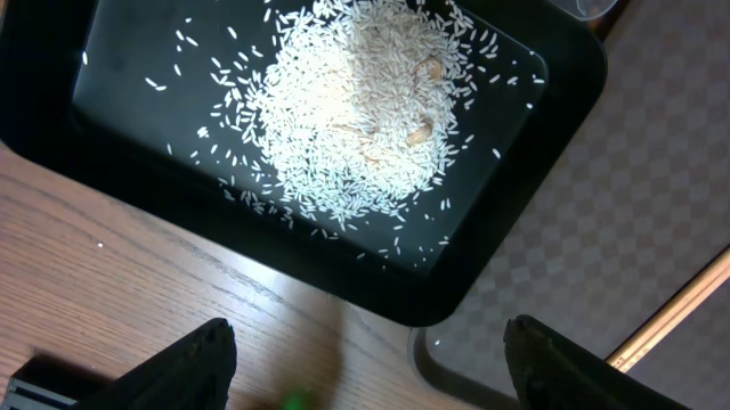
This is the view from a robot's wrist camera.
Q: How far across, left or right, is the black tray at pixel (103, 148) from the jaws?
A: Probably 16.1 cm to the left.
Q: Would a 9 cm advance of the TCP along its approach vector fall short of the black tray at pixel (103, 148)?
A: Yes.
